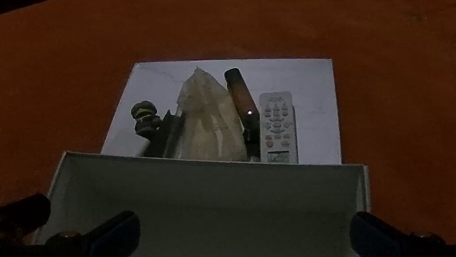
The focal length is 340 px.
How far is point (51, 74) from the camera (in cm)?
68.1
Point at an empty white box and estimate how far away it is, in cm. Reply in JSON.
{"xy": [212, 187], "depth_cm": 38.3}
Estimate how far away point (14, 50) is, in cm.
76.8
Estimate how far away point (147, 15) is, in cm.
74.7
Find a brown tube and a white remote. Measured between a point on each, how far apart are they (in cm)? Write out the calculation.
Brown tube: pixel (240, 94), depth ≈ 49.2 cm
White remote: pixel (277, 128), depth ≈ 46.8 cm
Gap across the image ≈ 7.3 cm
Depth gap = 49.2 - 46.8 = 2.4 cm
Total distance = sqrt(gap across the image^2 + depth gap^2) = sqrt(7.3^2 + 2.4^2) = 7.7 cm
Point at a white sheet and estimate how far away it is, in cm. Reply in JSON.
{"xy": [314, 85], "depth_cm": 51.8}
